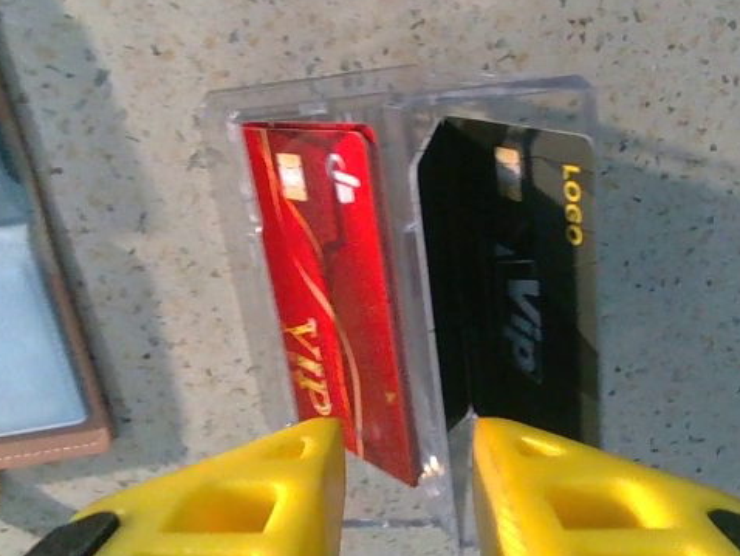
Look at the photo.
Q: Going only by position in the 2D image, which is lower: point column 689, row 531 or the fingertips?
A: Point column 689, row 531 is lower in the 2D image.
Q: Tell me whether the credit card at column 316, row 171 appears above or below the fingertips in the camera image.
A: The credit card at column 316, row 171 appears above the fingertips in the camera image.
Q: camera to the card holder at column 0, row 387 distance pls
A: Roughly 0.172 m from the viewpoint.
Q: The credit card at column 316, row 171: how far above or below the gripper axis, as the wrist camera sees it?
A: 0.024 m up.
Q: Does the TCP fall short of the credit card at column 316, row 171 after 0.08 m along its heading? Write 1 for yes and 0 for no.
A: 0
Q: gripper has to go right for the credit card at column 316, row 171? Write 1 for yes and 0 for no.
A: 0
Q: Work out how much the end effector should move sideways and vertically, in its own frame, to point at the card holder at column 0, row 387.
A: You'd move 0.116 m left and 0.046 m down.
